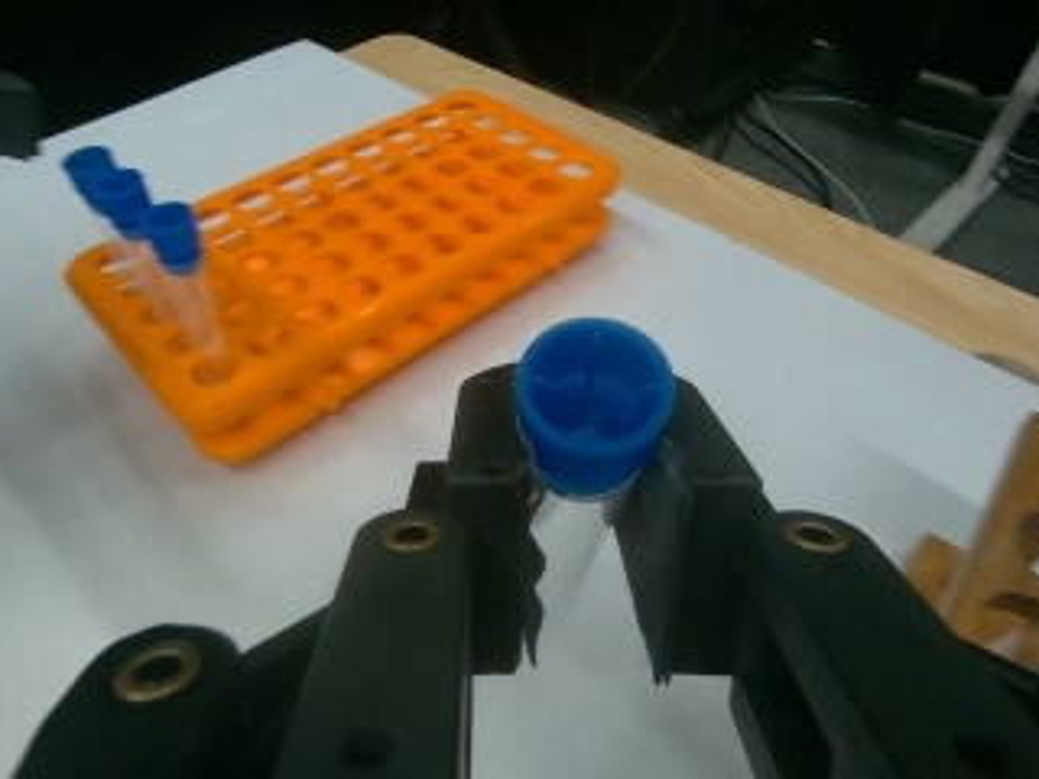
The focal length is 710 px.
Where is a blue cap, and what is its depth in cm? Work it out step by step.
Pixel: (595, 381)
Endpoints: (595, 319), (595, 498)
Size in pixels = 498 - 319 = 179 px
Actual size ~ 2.2 cm
Depth = focal length * actual size / size in pixels = 710 * 2.2 / 179 = 8.7 cm
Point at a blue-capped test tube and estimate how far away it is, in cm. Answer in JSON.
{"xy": [170, 222], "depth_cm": 22.2}
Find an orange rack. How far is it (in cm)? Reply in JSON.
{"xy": [391, 235], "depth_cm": 32.1}
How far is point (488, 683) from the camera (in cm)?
23.6
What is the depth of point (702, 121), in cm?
164.5
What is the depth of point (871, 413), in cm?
31.3
